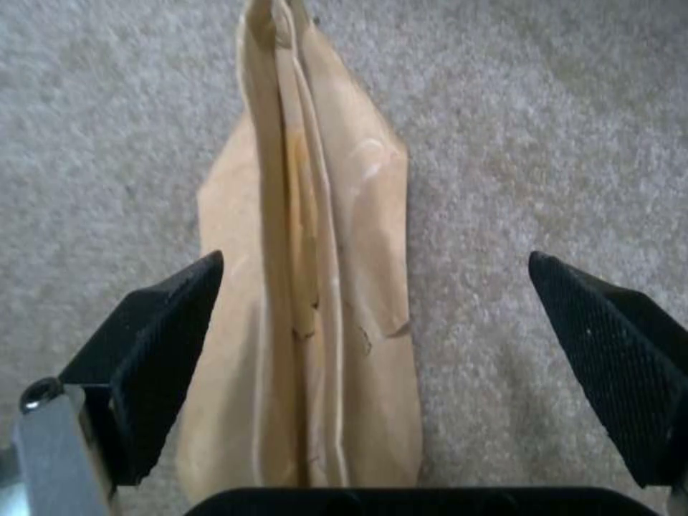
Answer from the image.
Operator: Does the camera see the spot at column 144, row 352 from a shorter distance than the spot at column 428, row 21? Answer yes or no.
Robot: yes
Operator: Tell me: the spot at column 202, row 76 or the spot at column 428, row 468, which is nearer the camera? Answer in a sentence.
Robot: Of the spot at column 202, row 76 and the spot at column 428, row 468, the camera is closer to the spot at column 428, row 468.
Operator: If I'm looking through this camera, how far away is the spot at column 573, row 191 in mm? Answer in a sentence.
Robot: The estimated depth of the spot at column 573, row 191 from the camera is 194 mm.
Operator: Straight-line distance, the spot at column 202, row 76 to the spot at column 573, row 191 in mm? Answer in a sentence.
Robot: In the real scene, the spot at column 202, row 76 and the spot at column 573, row 191 are separated by 217 mm, point to point.
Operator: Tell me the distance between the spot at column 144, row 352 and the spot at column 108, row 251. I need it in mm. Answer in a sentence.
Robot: The straight-line distance between the spot at column 144, row 352 and the spot at column 108, row 251 is 123 mm.
